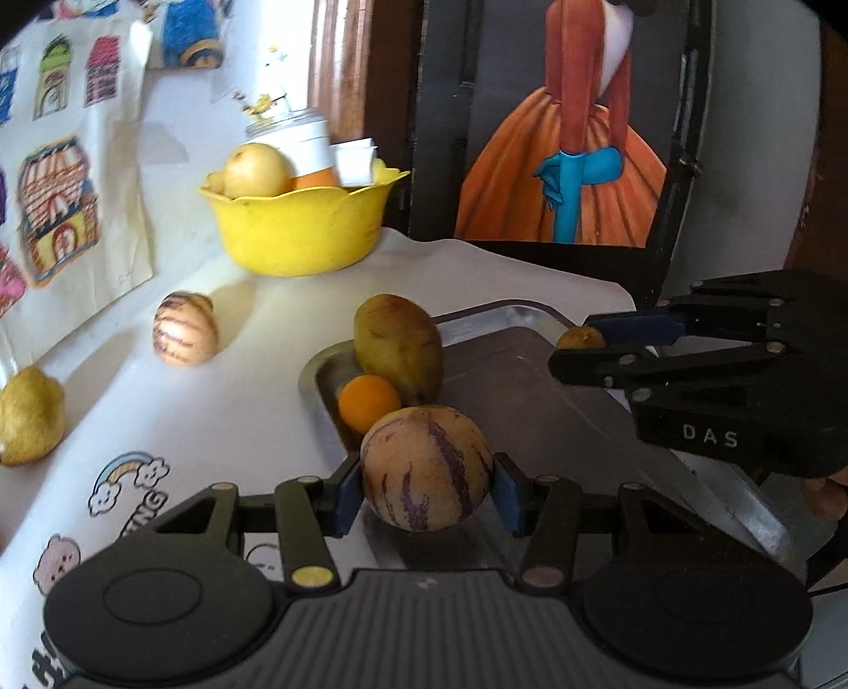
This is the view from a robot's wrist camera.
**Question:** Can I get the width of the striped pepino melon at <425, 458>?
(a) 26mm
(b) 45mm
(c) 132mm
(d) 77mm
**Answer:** b

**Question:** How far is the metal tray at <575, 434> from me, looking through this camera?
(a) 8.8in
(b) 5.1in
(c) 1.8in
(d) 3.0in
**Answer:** a

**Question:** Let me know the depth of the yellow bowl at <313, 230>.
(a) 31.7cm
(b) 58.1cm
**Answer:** a

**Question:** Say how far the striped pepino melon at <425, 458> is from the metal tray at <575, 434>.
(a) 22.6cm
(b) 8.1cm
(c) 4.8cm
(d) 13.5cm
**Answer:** d

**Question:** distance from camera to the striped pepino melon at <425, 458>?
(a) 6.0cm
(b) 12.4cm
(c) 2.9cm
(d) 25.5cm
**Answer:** b

